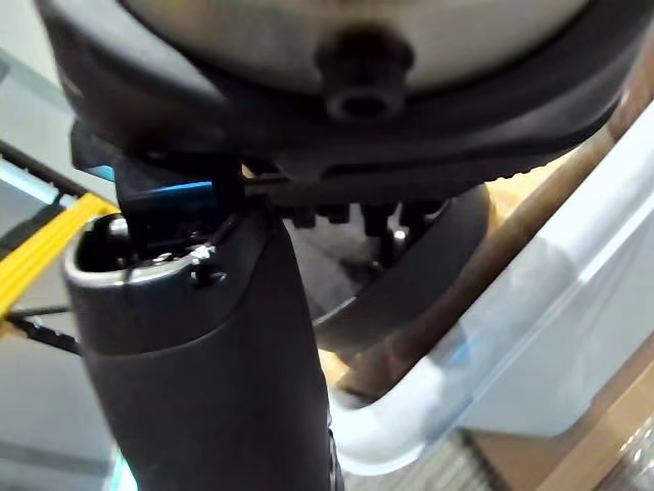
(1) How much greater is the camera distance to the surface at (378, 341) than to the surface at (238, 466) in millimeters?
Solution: approx. 85mm
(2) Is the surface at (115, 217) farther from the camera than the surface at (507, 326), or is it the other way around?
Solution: the surface at (507, 326)
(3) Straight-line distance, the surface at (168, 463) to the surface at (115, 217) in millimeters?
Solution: approx. 50mm
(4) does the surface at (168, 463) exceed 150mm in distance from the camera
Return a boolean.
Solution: false
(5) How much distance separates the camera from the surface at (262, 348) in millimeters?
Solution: approx. 62mm
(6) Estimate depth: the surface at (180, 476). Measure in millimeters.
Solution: approx. 63mm
